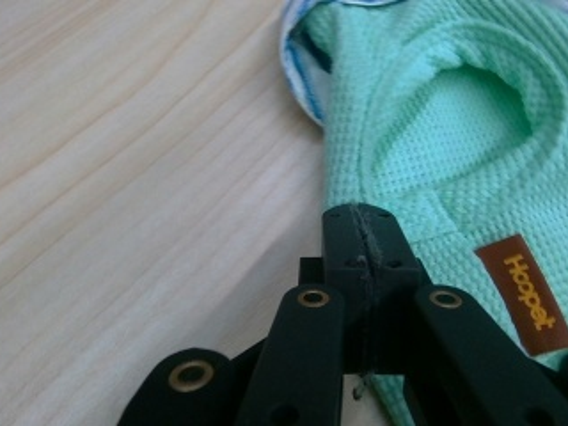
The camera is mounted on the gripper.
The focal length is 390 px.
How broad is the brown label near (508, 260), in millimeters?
Approximately 12 mm.

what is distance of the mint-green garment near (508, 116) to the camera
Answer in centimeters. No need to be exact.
The depth is 13 cm.

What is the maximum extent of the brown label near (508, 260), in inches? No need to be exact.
About 1 in, I think.

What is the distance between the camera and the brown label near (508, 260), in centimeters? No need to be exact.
Maybe 10 cm.

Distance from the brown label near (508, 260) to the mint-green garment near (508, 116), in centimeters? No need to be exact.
~6 cm

